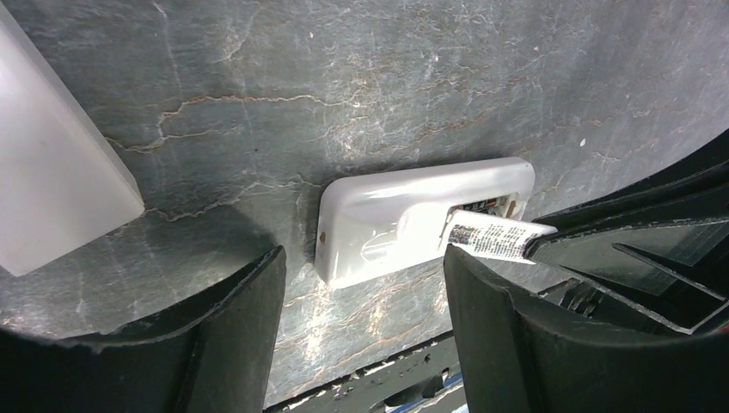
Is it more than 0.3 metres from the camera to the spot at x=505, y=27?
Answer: nope
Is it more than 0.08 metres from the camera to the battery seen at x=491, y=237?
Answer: yep
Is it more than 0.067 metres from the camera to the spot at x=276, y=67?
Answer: yep
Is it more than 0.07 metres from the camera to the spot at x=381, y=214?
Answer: yep
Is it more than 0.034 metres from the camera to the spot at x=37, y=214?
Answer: yep
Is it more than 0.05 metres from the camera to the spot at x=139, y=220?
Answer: yep
